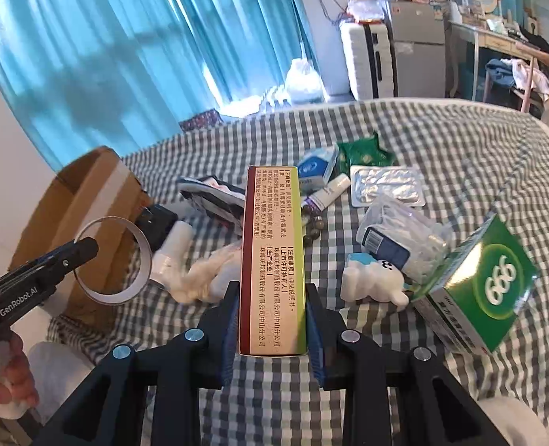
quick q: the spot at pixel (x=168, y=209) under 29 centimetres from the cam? No.
